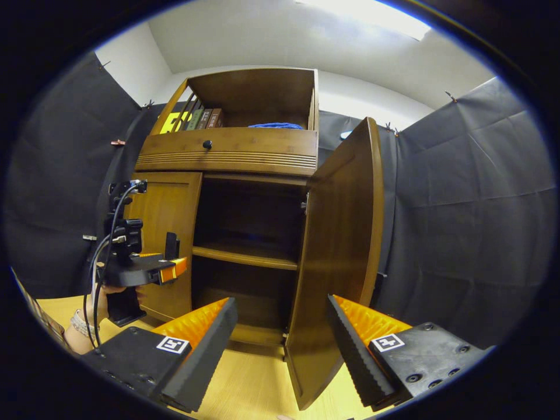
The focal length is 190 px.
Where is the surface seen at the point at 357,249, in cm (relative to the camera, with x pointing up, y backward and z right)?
(-4.1, -15.9, 7.2)

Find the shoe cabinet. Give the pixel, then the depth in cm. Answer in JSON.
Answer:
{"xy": [231, 234], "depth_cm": 75.6}

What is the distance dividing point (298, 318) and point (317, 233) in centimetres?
22.6

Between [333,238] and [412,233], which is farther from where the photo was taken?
[412,233]

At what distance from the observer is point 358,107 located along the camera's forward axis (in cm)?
127.8

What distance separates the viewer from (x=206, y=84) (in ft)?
2.15

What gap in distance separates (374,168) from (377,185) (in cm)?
1.7

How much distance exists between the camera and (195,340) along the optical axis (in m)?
0.07

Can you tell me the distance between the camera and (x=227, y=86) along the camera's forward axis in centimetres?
68.2

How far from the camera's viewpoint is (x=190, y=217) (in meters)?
0.43

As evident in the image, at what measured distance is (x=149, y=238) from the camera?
1.394 feet

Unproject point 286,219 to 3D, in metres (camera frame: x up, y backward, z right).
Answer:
(-0.042, -0.770, 0.028)

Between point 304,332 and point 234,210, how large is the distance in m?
0.60

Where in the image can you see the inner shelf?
(247, 254)

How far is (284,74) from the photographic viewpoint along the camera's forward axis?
1.957 feet

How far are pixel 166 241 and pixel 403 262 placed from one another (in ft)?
3.61

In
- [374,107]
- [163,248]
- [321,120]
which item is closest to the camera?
[163,248]

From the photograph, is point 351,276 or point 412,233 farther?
point 412,233

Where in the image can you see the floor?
(255, 385)

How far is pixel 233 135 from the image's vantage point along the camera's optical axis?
1.535ft
